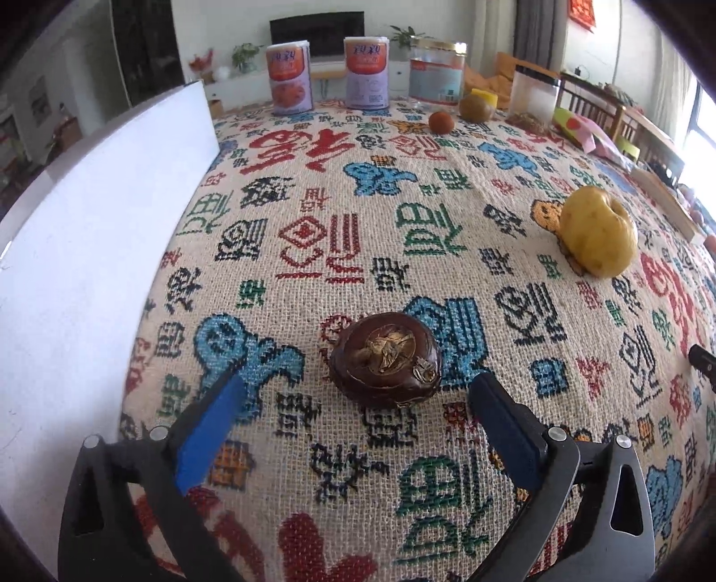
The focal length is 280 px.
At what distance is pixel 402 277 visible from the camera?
148 millimetres

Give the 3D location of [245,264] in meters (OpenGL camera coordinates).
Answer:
(-0.066, 0.019, -0.157)

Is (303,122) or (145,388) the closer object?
(145,388)

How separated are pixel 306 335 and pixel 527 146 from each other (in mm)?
379

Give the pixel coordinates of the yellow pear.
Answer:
(598, 229)

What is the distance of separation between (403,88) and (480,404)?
2778mm

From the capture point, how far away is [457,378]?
0.373 ft

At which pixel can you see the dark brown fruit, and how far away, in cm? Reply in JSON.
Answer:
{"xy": [385, 359], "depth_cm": 9.7}

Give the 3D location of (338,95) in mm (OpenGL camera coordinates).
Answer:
(-142, 1841, -2039)

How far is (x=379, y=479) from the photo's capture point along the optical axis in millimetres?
90

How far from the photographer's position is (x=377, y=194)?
19.6 cm

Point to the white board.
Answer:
[90, 250]

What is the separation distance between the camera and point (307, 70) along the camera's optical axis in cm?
29.7

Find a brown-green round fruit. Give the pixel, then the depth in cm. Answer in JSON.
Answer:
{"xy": [475, 107], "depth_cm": 30.1}

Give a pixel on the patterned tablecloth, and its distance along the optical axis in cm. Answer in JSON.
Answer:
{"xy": [313, 233], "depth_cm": 17.2}

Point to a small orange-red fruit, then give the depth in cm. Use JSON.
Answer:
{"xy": [441, 121], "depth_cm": 26.8}

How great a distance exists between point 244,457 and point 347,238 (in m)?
0.132

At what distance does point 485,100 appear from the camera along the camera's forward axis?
29.9 cm

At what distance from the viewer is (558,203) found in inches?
7.78

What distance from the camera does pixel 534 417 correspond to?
0.069 m

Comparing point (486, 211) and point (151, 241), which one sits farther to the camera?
point (486, 211)

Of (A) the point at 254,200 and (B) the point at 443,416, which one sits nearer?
(B) the point at 443,416

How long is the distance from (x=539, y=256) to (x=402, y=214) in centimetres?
10.0
